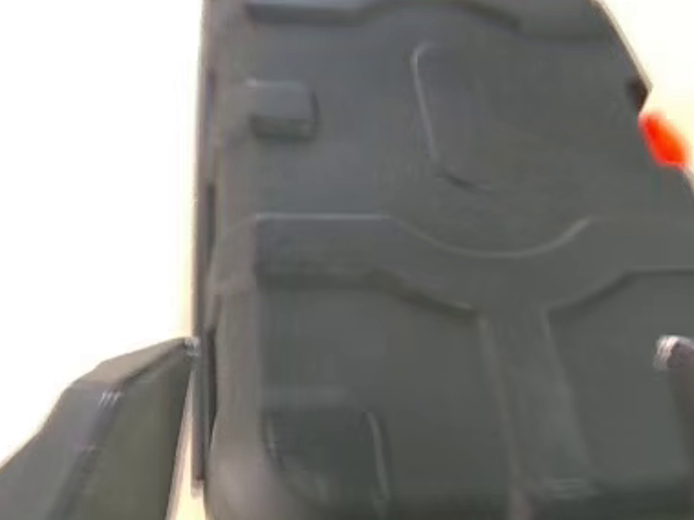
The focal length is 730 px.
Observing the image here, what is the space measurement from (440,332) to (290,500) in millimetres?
51

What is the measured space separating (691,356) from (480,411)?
0.068 m

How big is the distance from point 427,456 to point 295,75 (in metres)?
0.117

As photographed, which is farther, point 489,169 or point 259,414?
point 489,169

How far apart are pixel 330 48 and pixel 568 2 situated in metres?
0.091

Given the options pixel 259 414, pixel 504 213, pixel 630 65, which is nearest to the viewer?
pixel 259 414

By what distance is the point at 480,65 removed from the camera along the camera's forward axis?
0.740ft

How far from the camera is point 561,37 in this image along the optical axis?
24.2 centimetres

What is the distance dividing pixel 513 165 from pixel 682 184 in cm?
5.2

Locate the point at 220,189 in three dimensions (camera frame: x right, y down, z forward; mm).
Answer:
(-33, -18, 194)

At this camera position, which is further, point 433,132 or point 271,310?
point 433,132

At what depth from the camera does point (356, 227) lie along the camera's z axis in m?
0.179

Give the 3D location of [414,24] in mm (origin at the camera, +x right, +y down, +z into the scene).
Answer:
(21, -72, 231)

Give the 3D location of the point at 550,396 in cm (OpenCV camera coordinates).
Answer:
(4.6, 3.1, 16.0)

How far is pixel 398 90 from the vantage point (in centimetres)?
21.3

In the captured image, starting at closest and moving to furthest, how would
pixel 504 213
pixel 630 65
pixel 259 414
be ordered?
pixel 259 414 → pixel 504 213 → pixel 630 65

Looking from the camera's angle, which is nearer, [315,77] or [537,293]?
[537,293]

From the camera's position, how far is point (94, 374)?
0.084m

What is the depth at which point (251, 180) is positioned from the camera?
0.187m

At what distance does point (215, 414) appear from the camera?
16.3 centimetres

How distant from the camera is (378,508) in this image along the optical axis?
0.141 m

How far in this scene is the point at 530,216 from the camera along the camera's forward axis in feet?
0.606
